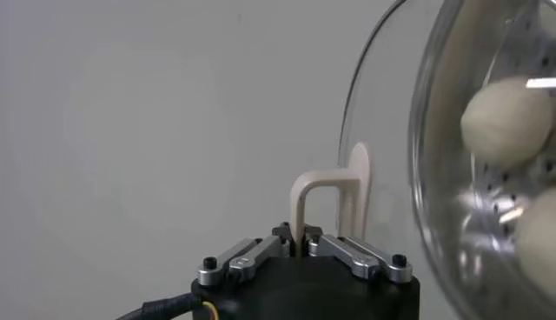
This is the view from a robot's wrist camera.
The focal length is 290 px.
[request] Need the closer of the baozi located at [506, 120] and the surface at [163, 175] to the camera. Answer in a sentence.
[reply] Of the baozi located at [506, 120] and the surface at [163, 175], the shallower in depth is the baozi located at [506, 120].
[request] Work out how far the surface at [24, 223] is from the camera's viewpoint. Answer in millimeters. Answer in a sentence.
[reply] In camera coordinates, the surface at [24, 223] has a depth of 573mm.
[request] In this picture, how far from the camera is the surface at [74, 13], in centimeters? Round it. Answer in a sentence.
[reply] The depth of the surface at [74, 13] is 49cm.
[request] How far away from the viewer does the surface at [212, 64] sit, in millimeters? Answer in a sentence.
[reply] The surface at [212, 64] is at a depth of 486mm.
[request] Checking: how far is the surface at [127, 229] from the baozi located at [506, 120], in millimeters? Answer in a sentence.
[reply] The distance from the surface at [127, 229] to the baozi located at [506, 120] is 612mm.
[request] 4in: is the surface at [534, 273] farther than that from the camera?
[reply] yes
